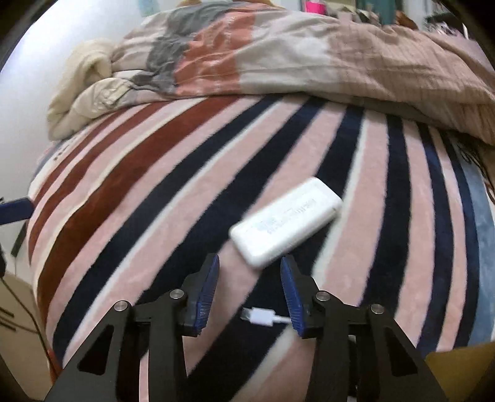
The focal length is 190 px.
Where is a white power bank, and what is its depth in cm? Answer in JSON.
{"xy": [269, 233], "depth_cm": 12.7}
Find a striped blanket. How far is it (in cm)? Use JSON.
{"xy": [147, 191], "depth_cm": 18.1}
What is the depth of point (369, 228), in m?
0.131
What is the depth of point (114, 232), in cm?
15.6
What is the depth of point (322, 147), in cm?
19.1
